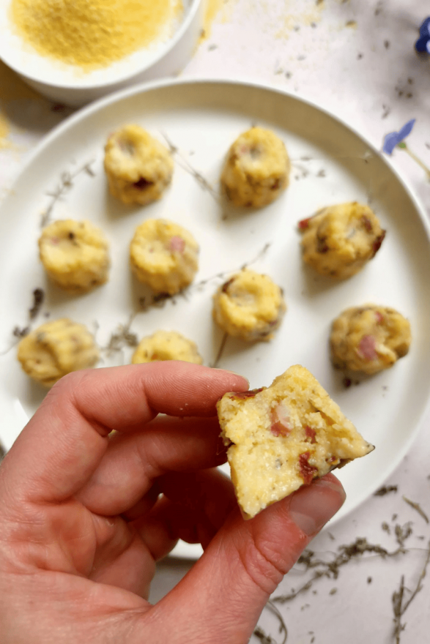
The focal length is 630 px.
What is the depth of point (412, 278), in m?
0.27
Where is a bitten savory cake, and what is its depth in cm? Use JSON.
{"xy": [284, 438], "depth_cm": 17.8}
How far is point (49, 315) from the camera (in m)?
0.28
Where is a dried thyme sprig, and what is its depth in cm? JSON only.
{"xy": [234, 270], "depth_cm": 27.7}
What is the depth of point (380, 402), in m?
0.27
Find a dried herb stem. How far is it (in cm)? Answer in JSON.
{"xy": [343, 560], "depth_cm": 28.1}
